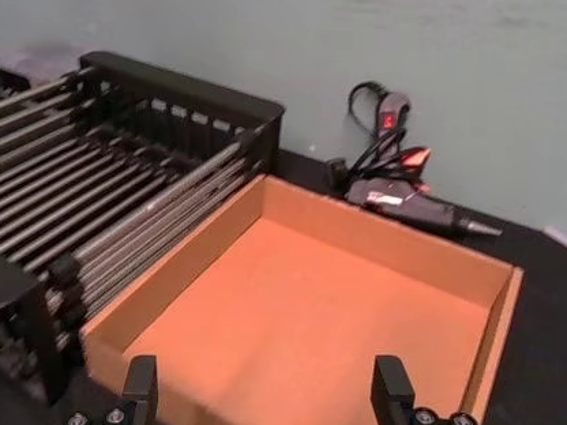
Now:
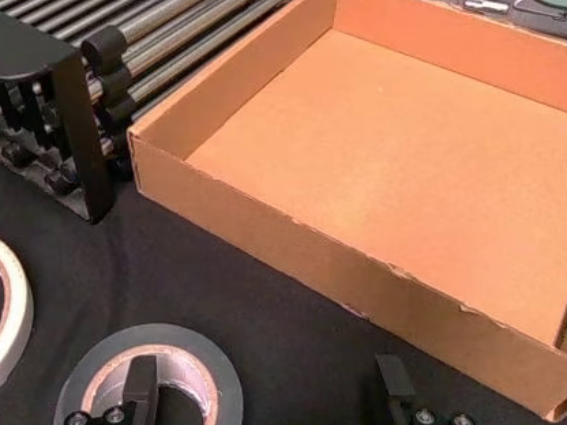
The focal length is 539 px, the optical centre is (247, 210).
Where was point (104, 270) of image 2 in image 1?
out of view
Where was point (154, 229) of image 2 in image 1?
[100, 410]
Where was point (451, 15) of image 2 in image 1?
[353, 214]
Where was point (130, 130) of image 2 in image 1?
[81, 330]
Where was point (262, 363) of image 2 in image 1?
out of view
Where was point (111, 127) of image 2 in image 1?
[67, 325]
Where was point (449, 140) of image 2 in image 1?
[350, 321]
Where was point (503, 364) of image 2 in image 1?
out of view
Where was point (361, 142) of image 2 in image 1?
[278, 324]
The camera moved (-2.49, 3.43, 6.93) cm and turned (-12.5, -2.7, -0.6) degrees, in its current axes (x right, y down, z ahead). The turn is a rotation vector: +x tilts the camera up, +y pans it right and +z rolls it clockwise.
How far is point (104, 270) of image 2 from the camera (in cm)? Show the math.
In image 1: out of view, so can't triangulate
Depth by eye ≈ 23.3 cm
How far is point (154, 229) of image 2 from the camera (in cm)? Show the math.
In image 1: (100, 410)
Lens distortion: small
Without the rotation = (100, 410) rotated by (12.5, 2.7, 0.6) degrees = (133, 282)
Shift in y = 282 - 229 = 53 px
Pixels from centre = 282 - 210 = 72 px
Depth = (focal length · move down - pixels from centre · move ahead) / shift = (539 · 3.43 - 72 · 6.93) / 53 = (1848.77 - 498.96) / 53 = 1349.81 / 53 = 25.5 cm
